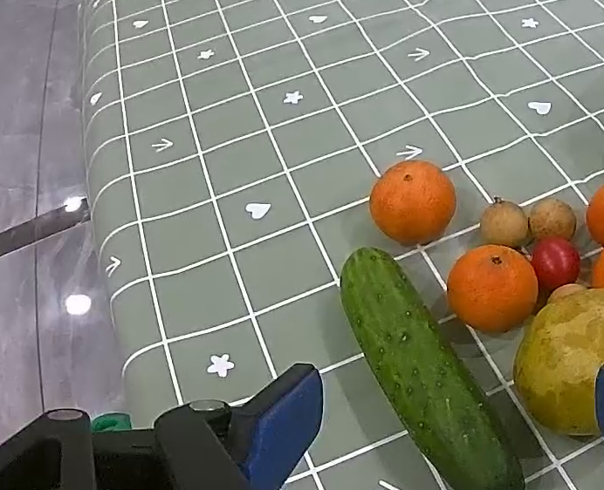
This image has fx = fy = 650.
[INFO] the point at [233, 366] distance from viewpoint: 32.7 cm
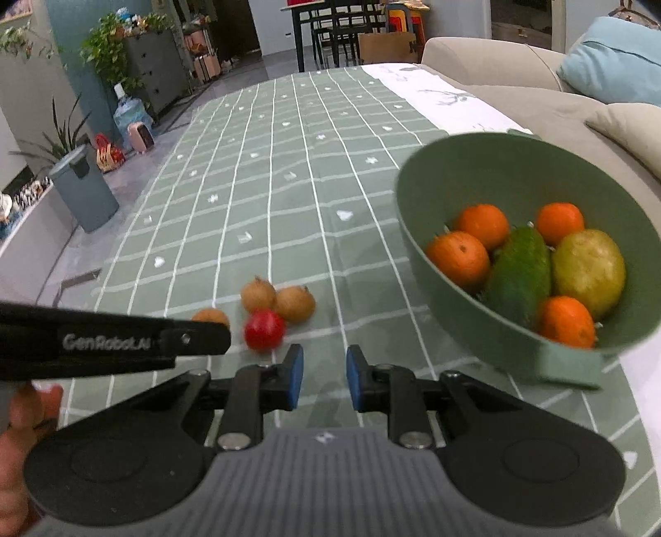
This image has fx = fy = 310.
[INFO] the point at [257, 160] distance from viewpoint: 39.5 cm
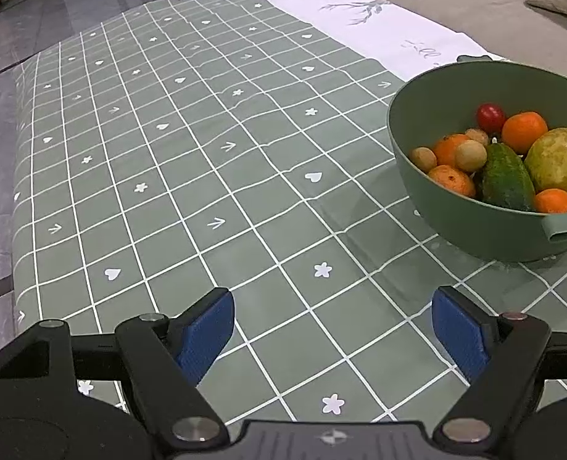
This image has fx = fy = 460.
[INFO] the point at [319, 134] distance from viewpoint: 45.3 cm
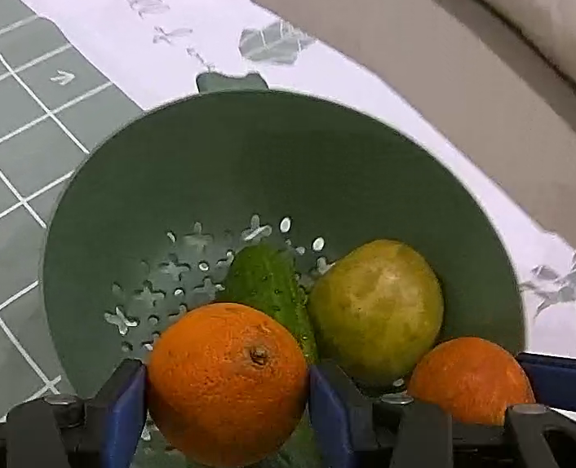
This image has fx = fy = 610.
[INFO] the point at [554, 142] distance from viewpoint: 45.2 cm
